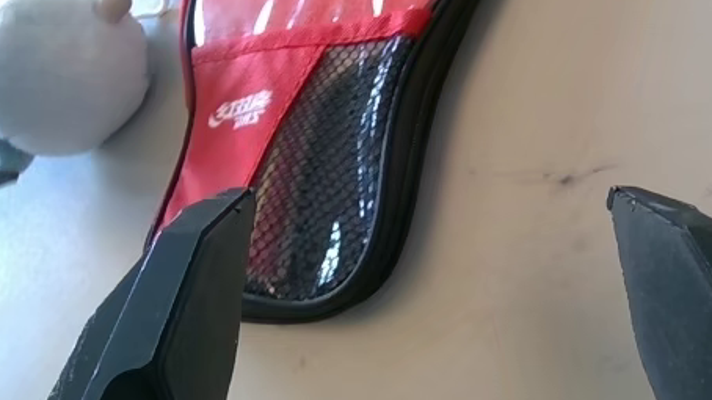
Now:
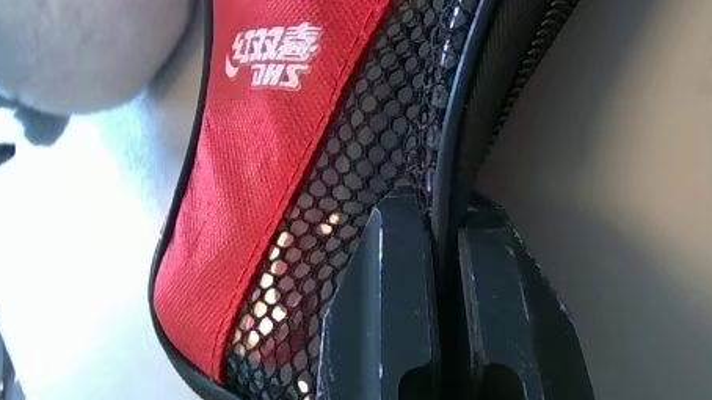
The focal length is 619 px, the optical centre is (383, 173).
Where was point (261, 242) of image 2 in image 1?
hidden
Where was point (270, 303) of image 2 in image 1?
hidden
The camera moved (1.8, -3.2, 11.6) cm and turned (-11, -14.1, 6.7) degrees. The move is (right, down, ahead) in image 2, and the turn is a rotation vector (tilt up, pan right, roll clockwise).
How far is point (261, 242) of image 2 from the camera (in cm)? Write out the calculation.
In image 1: hidden, so can't triangulate
Estimated depth: about 14.0 cm
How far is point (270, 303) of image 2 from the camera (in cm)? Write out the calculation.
In image 1: hidden, so can't triangulate
Estimated depth: about 13.4 cm
